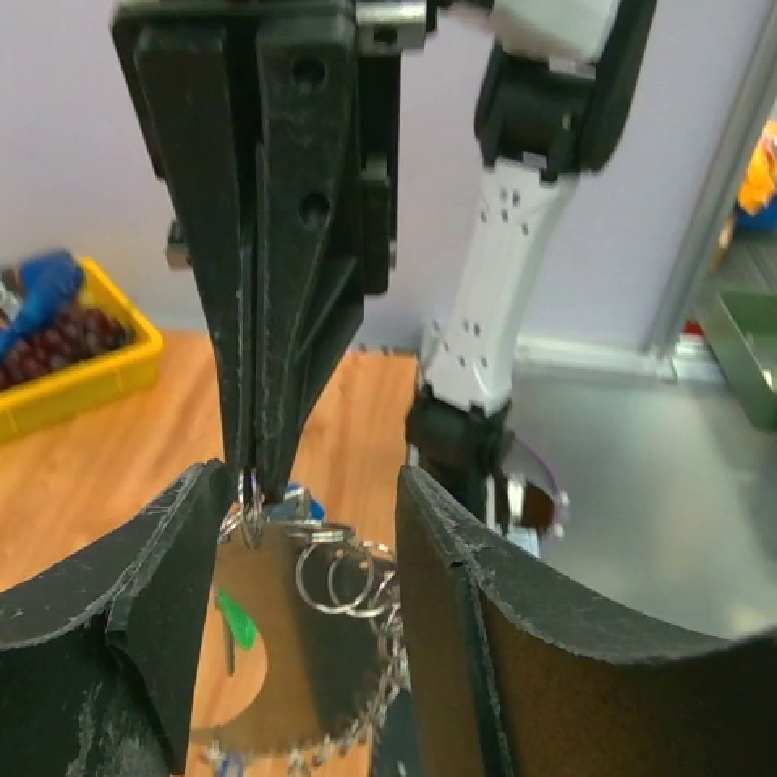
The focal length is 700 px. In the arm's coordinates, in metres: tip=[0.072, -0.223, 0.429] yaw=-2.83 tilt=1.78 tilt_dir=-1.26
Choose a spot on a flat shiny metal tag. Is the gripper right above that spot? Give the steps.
Flat shiny metal tag: pixel (284, 664)
Going straight down, the gripper lands at: (312, 673)
Error right in the picture: about -0.009 m
Error up in the picture: about 0.005 m
Picture right, in the arm's axes = (cos(yaw), sin(yaw)) = (cos(-2.83), sin(-2.83)) = (-0.952, -0.307)
Picture up, in the arm's axes = (-sin(yaw), cos(yaw)) = (0.307, -0.952)
Move = error right * picture right + error up * picture up = -0.009 * (-0.952, -0.307) + 0.005 * (0.307, -0.952) = (0.010, -0.002) m
New position = tip + move = (0.072, -0.223) + (0.010, -0.002) = (0.082, -0.225) m
Distance to move = sqrt(0.010^2 + (-0.002)^2) = 0.010 m
Lined up (within 0.02 m)? 0.010 < 0.02, so yes
